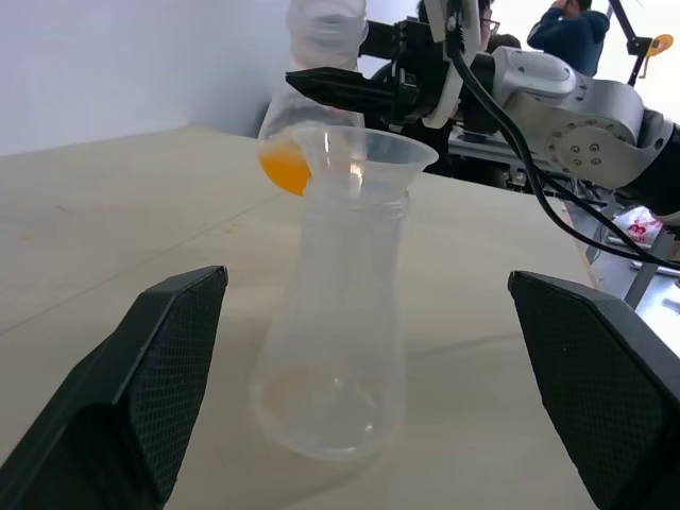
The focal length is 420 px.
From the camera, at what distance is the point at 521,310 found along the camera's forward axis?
97 millimetres

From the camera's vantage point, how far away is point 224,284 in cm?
10.3

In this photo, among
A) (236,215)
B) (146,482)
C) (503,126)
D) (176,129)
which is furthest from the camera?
(176,129)

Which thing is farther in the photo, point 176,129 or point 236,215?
point 176,129

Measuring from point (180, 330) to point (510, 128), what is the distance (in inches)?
9.30

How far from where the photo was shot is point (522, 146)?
25.5 cm

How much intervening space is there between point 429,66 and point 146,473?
26.2 centimetres

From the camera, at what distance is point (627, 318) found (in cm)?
7.0

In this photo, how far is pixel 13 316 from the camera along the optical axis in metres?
0.28

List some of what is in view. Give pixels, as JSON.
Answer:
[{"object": "orange liquid", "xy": [284, 167]}]

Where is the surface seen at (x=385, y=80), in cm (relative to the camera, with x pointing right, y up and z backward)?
(3.0, 11.4, -26.8)

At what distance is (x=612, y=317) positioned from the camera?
70 mm

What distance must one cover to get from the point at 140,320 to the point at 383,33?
0.26 metres

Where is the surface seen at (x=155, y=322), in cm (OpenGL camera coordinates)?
(-2.9, -1.1, -6.7)

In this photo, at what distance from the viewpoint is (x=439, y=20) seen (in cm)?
23.4

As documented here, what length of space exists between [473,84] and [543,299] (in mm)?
186

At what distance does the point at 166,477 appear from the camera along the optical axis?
2.62 inches

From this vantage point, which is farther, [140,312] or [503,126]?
[503,126]
